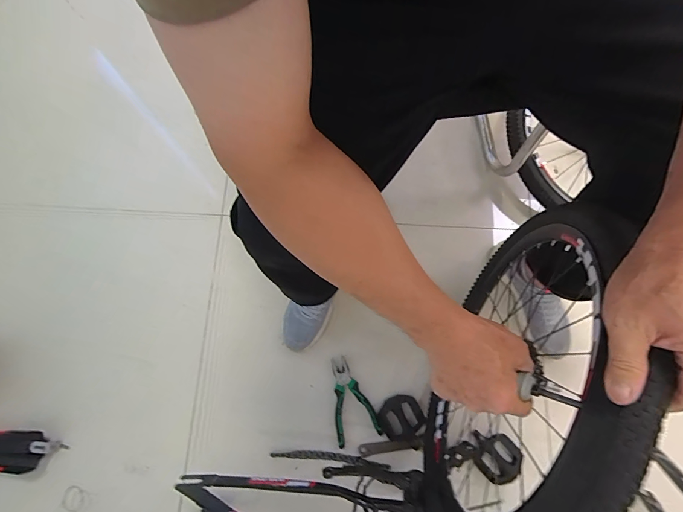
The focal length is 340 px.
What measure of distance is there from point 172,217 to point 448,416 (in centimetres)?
94.0

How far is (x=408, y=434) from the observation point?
73.6 centimetres

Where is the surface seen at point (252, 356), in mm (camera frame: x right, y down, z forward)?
(-208, 235, 797)

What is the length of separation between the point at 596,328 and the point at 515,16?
33.9 centimetres

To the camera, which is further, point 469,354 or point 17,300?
point 17,300

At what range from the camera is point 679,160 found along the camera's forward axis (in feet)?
0.93

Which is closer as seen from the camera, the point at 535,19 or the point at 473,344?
the point at 473,344

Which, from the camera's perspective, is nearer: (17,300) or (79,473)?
(79,473)

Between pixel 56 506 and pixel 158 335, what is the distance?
433 mm

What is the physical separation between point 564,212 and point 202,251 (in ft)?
3.42

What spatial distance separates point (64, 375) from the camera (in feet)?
2.72

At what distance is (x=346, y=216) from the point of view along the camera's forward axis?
0.27 meters

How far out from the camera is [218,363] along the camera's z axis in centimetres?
76.8

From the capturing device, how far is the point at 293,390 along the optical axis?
81.4 cm

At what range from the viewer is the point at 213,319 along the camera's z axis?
0.79 m

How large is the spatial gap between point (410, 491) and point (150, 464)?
55.5 cm

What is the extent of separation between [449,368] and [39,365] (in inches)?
38.21

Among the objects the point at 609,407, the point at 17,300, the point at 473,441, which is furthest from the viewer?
the point at 17,300

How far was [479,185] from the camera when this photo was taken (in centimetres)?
93.6

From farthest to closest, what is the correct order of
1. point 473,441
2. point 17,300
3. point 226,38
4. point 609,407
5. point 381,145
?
point 17,300 → point 473,441 → point 381,145 → point 609,407 → point 226,38

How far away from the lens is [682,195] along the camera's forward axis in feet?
0.88

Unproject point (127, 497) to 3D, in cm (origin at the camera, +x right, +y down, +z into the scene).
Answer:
(-45.7, 51.7, 72.8)

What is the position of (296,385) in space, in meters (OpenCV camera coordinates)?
(-0.109, 0.311, 0.818)
